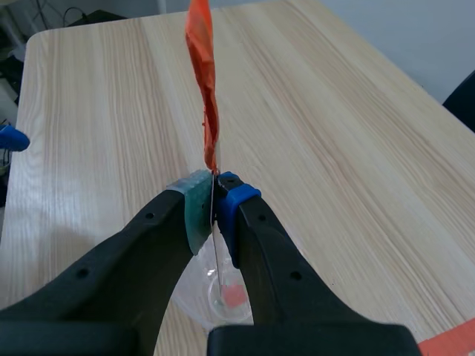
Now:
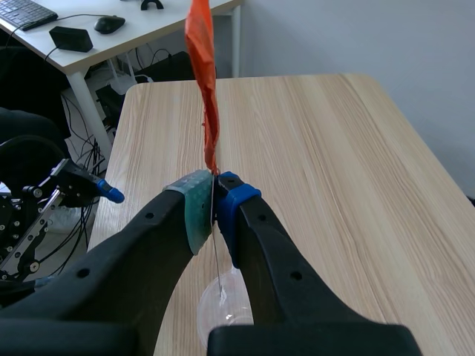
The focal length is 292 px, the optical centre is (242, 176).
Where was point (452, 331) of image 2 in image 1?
[456, 233]
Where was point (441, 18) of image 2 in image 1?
out of view
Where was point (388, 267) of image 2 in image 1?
[378, 182]
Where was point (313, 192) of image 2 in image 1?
[280, 119]
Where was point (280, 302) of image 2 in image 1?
on the gripper
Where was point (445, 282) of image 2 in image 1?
[438, 187]
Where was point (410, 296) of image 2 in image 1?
[407, 207]
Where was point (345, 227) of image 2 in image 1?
[323, 149]
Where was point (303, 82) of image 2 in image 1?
[244, 11]
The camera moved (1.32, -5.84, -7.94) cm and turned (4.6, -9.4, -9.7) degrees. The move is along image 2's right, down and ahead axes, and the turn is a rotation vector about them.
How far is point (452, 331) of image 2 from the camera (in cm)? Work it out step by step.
Same point in image 1: (456, 233)
Lens distortion: small
Corrected for the turn = (456, 233) rotated by (-4.6, 9.4, 9.7) degrees = (530, 315)
Parallax in x = 530 - 452 = 78 px
Pixels from centre = 530 - 242 = 288 px
Depth = (focal length × move right - pixels from centre × move ahead) / parallax = (292 × 1.32 - 288 × (-7.94)) / 78 = (385.44 - (-2286.72)) / 78 = 2672.16 / 78 = 34.3 cm
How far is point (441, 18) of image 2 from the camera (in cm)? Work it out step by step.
Same point in image 1: out of view, so can't triangulate
Depth ≈ 72.0 cm
